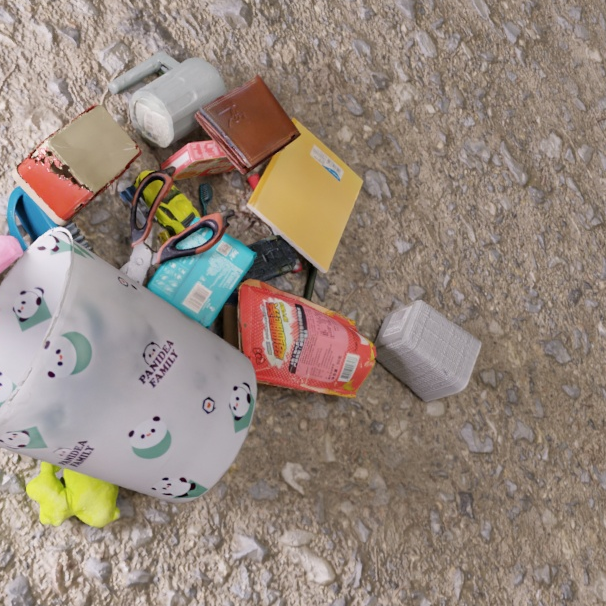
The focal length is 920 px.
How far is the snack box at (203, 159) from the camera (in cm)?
119.9
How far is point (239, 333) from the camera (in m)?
1.143
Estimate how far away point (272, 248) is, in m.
1.242
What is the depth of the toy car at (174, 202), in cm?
116.2
